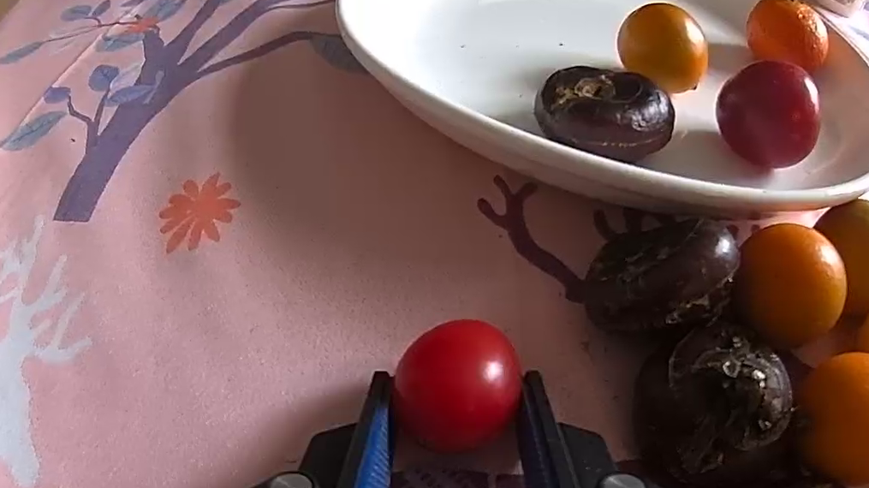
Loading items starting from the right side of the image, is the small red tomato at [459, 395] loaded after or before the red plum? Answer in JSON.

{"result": "after"}

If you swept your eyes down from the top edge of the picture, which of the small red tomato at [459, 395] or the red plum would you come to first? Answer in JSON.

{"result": "the red plum"}

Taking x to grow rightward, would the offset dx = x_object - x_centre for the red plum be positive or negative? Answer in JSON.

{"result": "positive"}

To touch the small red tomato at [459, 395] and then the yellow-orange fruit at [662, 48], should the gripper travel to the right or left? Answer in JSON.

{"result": "right"}

